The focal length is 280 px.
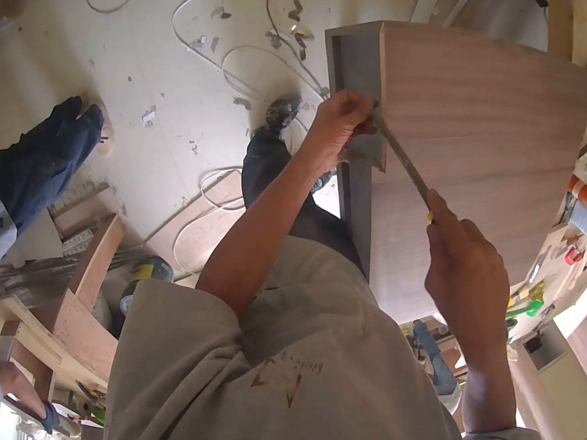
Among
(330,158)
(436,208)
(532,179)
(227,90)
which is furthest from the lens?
(227,90)

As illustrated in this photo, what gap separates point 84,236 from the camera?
1265mm

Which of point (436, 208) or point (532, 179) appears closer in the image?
point (436, 208)

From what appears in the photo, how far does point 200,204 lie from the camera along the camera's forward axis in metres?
1.328

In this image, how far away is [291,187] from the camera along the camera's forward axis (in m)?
0.377

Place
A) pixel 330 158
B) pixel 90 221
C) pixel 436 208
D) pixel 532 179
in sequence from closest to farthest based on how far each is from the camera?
pixel 436 208, pixel 330 158, pixel 532 179, pixel 90 221

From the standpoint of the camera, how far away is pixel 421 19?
2.916ft

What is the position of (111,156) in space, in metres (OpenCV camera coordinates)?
(-0.892, -0.321, 1.118)

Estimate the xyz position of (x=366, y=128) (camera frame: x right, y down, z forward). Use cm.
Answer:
(11.1, -14.8, 41.7)

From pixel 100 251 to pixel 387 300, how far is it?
1.239 m

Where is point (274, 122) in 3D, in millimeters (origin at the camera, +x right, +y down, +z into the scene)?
(-84, -387, 1060)

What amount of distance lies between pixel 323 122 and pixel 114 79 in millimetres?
1094

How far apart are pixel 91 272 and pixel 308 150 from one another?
1.148m

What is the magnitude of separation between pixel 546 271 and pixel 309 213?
40.71 inches

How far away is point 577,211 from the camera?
0.578 metres

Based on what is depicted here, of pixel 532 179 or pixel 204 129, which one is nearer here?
pixel 532 179

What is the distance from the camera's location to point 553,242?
654mm

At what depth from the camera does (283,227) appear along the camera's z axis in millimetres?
386

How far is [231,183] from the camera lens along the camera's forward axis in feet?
4.265

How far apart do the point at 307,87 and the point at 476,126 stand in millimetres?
872

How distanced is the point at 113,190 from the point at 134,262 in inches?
17.90

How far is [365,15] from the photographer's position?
34.76 inches
